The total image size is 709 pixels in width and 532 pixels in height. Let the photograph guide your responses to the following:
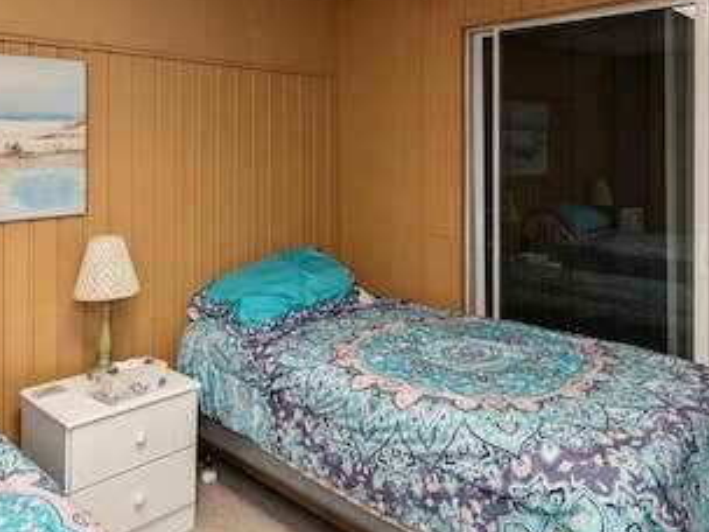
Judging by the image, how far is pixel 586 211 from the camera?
325 cm

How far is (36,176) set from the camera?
274cm

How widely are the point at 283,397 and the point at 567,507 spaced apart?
1.22 metres

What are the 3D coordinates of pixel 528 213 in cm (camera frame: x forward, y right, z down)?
(345, 94, -30)

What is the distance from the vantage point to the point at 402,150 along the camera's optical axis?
148 inches

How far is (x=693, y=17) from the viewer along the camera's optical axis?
2.66 meters

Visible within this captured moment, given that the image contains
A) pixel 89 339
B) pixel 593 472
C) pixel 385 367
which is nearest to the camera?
pixel 593 472

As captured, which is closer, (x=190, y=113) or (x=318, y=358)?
(x=318, y=358)

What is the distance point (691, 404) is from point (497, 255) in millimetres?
1548

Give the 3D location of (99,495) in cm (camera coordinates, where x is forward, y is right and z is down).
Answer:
(255, -94, 82)

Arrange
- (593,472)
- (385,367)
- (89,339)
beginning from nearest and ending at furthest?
1. (593,472)
2. (385,367)
3. (89,339)

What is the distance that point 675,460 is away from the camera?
6.19 ft

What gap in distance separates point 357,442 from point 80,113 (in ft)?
6.01

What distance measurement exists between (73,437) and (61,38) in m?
1.64

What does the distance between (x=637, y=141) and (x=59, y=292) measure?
273 centimetres

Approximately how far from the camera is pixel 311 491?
2688 millimetres

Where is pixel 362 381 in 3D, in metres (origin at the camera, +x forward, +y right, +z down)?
(2.47, 0.03, 0.41)

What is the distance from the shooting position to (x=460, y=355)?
8.81 ft

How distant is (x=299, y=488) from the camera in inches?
108

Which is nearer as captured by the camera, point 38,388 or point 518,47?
point 38,388

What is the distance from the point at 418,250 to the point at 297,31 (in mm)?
1484

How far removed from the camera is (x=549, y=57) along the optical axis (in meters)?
3.24

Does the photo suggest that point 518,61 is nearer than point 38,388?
No
